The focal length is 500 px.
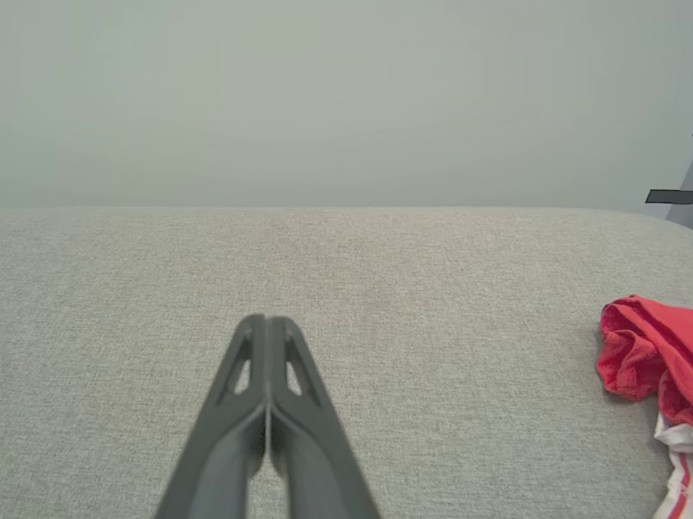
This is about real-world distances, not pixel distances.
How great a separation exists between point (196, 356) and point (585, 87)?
58.0 cm

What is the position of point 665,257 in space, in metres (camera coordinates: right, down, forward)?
(0.259, 0.000, 0.458)

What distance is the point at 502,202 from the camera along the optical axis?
741 mm

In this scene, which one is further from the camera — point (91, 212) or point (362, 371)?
point (91, 212)

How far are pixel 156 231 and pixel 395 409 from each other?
0.279 meters

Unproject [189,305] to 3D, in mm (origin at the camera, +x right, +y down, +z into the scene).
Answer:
(-112, 33, 343)

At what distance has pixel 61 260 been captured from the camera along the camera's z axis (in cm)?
38.5

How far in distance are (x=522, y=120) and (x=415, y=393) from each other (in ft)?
1.610

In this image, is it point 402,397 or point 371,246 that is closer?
point 402,397

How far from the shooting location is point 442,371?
0.311 metres

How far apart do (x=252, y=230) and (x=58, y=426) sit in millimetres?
249

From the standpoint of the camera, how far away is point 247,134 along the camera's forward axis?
0.677 metres

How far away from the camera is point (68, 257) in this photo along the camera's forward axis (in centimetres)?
38.9

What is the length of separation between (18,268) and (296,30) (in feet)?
1.387

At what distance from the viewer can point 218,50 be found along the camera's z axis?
24.22 inches

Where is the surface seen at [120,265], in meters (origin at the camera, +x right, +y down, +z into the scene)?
(-0.184, 0.004, 0.381)

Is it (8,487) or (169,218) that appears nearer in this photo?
(8,487)

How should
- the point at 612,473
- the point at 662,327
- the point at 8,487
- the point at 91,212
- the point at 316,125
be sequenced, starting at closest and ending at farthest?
the point at 8,487 → the point at 612,473 → the point at 662,327 → the point at 91,212 → the point at 316,125

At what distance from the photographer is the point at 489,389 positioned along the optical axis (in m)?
0.303

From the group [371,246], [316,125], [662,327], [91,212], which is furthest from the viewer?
[316,125]

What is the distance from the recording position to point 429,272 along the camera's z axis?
0.403m

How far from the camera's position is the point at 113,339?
308 mm

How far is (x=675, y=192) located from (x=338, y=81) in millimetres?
468
